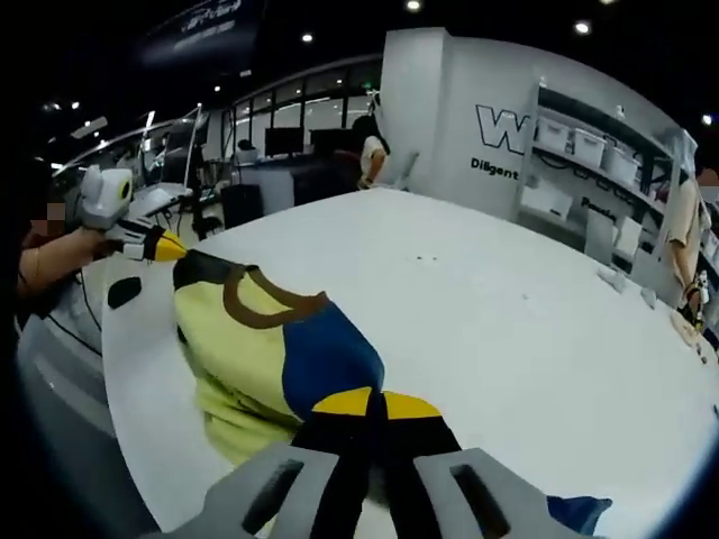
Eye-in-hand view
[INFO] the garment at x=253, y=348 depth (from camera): 0.161m
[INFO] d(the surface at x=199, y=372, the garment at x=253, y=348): 0.130m
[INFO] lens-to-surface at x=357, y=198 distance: 0.884m
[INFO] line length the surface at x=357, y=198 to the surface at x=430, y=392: 0.800m
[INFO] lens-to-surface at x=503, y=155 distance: 1.942m
